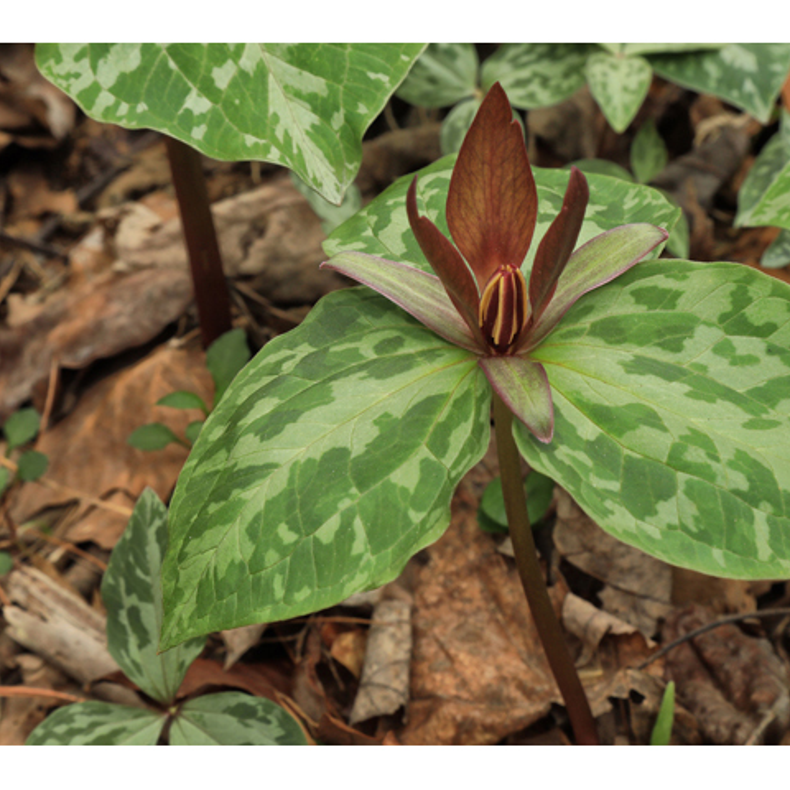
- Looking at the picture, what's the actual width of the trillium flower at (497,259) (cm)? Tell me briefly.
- Best guess: 7.3 cm.
